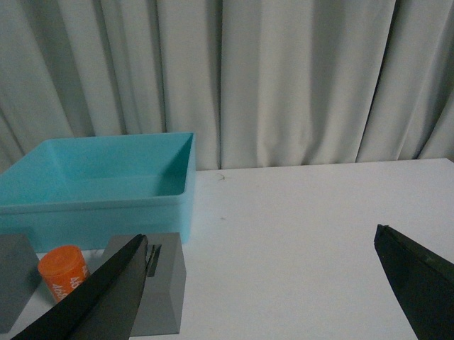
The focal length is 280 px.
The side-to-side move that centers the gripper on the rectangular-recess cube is 7.8 cm left.
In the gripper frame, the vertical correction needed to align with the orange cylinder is 19.0 cm down.
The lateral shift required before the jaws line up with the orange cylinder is 19.5 cm left.
